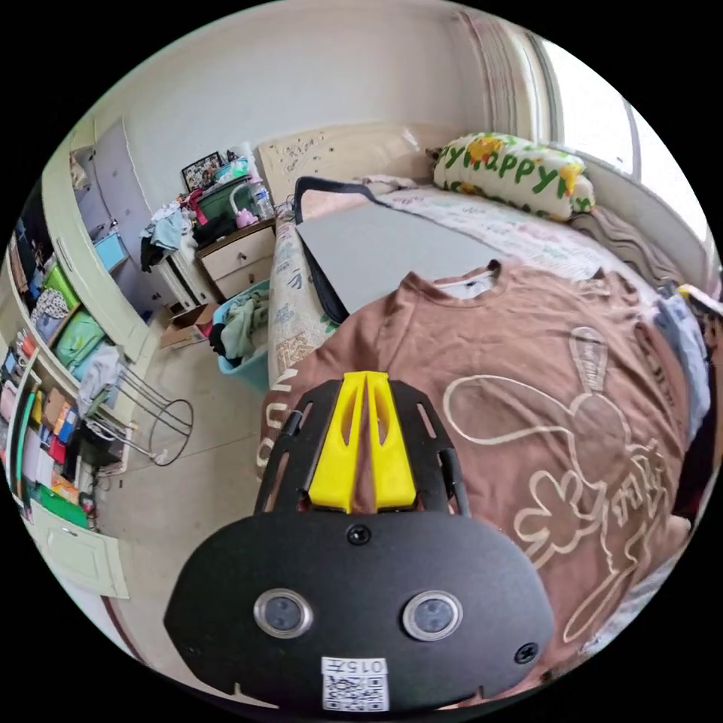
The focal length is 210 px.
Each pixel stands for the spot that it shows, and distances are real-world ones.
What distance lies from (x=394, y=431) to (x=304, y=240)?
0.832 meters

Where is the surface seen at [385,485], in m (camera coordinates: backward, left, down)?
(-0.064, -0.007, 0.039)

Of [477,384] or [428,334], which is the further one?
[428,334]

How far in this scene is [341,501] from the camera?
0.196 ft

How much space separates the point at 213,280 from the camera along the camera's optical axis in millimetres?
1173

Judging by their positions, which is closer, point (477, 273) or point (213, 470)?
point (477, 273)

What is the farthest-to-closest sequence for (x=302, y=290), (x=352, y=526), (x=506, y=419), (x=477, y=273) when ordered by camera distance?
(x=302, y=290) > (x=477, y=273) > (x=506, y=419) > (x=352, y=526)

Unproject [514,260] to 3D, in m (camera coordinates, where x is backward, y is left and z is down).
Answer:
(-0.432, -0.398, -0.286)

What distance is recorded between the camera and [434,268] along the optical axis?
16.69 inches

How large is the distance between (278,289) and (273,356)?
255 mm

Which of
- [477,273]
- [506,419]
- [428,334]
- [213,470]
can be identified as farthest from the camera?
[213,470]

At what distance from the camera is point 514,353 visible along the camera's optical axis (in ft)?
0.822

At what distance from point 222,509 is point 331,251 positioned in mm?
1006

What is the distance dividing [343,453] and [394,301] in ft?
0.986

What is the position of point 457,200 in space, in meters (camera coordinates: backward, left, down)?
(-0.926, -0.547, -0.976)

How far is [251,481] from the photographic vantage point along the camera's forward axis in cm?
67.3

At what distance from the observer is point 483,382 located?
0.234 m

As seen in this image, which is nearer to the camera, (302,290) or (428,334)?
(428,334)

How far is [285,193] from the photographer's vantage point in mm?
1268

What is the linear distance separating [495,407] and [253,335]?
0.788 m

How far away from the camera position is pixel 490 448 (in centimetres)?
18.7

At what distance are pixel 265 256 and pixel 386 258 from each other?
1118 millimetres

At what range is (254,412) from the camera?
0.855 meters
